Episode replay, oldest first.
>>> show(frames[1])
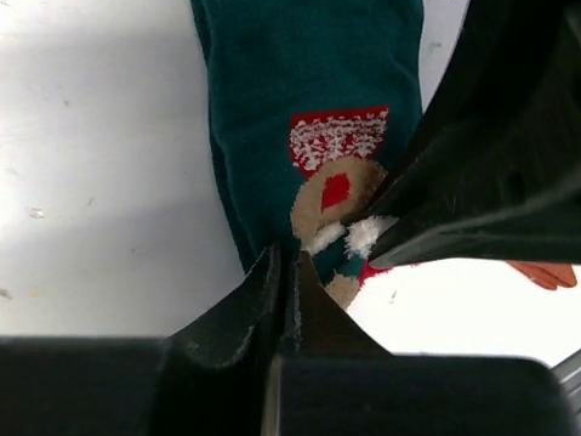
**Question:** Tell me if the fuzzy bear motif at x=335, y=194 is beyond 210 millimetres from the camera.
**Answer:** Nope

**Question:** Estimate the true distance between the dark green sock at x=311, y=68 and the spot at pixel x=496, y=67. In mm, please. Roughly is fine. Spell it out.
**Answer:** Sixty-two millimetres

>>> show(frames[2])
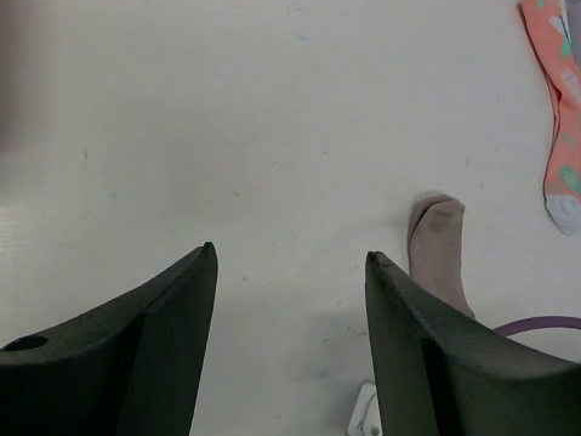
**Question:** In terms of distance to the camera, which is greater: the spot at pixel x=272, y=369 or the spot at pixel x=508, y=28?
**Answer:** The spot at pixel x=508, y=28

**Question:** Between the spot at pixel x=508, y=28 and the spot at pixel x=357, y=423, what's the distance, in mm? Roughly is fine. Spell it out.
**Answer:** Five hundred ninety-eight millimetres

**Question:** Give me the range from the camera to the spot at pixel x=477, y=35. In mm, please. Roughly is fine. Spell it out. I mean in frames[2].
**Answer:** Six hundred twenty-five millimetres

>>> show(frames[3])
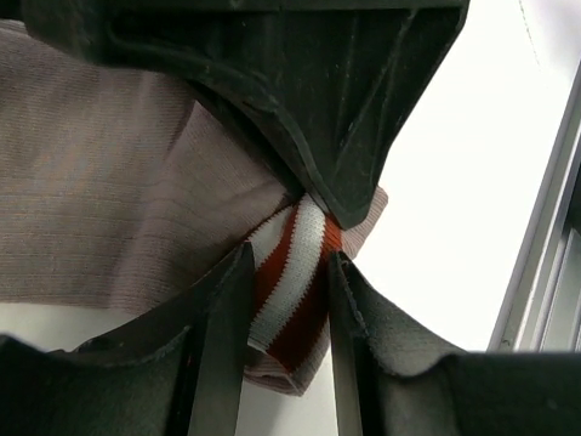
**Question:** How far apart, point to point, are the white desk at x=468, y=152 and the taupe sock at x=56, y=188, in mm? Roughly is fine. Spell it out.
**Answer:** Two hundred millimetres

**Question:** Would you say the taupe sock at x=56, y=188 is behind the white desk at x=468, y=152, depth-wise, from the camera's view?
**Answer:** Nope

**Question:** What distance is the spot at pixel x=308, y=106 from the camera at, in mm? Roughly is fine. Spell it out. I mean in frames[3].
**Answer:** One hundred nine millimetres

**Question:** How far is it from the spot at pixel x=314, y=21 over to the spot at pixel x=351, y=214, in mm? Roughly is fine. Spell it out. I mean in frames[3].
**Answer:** Seventy millimetres

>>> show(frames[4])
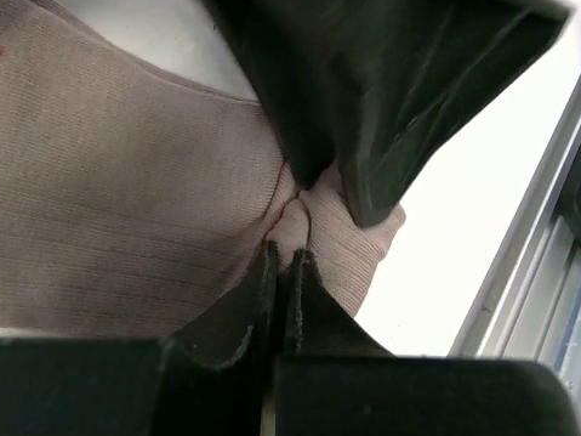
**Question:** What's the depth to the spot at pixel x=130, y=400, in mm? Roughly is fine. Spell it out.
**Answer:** Thirty-two millimetres

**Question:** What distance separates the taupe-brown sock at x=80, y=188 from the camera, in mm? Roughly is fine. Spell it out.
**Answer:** One hundred thirty-two millimetres

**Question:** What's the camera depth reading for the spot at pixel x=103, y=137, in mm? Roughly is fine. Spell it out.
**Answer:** One hundred thirty-five millimetres

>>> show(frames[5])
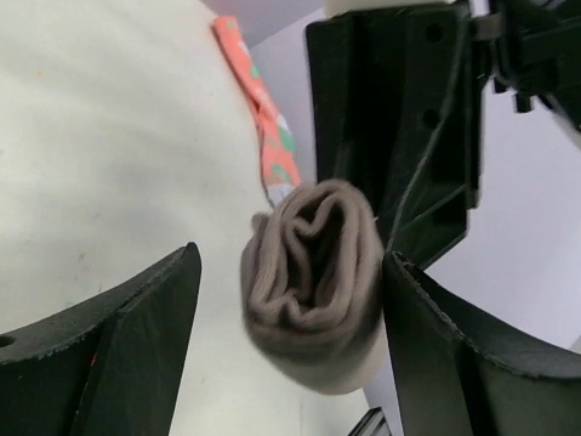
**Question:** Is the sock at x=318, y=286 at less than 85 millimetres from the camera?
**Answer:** Nope

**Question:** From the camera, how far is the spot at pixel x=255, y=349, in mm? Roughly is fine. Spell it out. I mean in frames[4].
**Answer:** Seventy-seven millimetres

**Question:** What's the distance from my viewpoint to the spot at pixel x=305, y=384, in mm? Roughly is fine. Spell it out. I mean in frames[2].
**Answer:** Four hundred forty-four millimetres

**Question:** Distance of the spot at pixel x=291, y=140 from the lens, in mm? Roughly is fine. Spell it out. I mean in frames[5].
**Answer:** Eight hundred thirty-five millimetres

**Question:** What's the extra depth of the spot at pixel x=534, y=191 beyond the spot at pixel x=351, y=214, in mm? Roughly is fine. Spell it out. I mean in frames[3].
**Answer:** One hundred twenty-seven millimetres

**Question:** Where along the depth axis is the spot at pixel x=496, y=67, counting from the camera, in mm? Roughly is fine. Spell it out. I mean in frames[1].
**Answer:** One hundred seven millimetres

